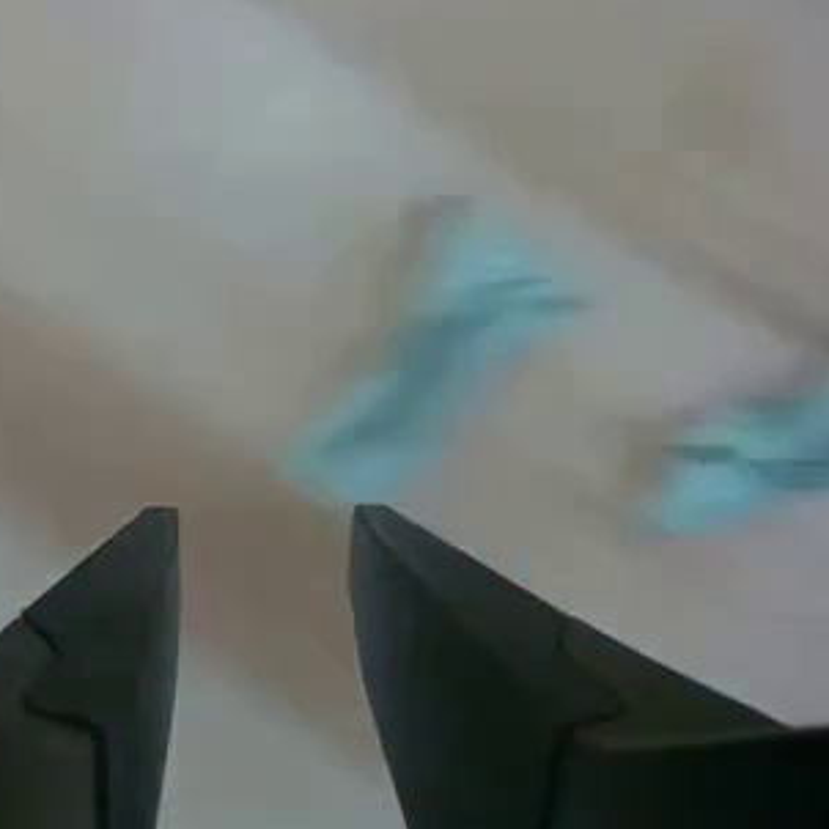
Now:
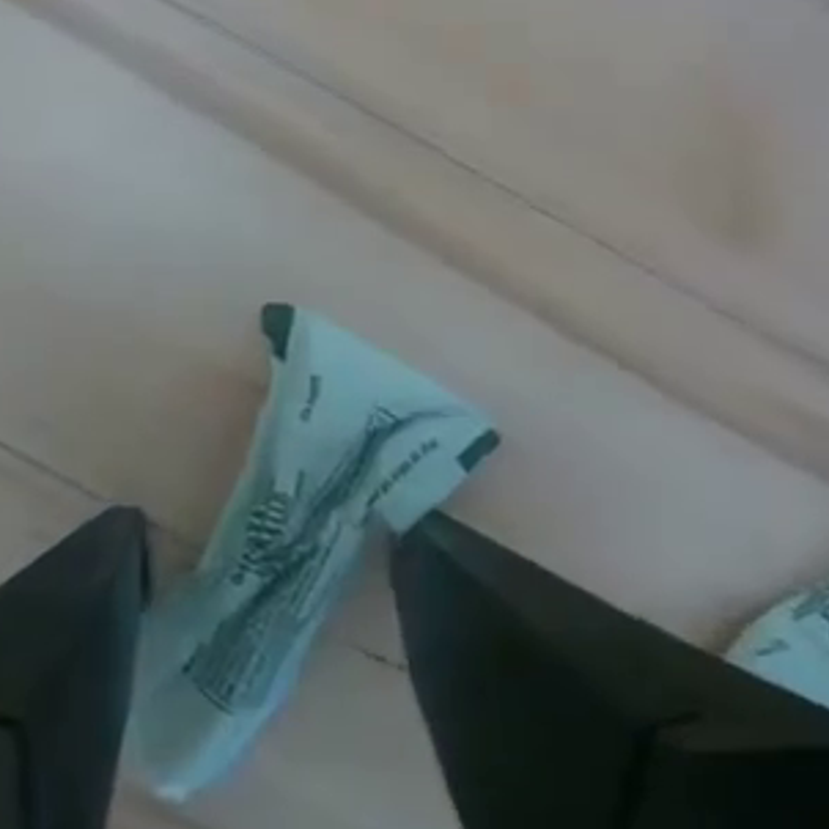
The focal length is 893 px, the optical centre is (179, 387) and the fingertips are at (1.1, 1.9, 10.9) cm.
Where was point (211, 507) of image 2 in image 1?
[375, 329]
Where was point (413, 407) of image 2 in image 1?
[517, 275]
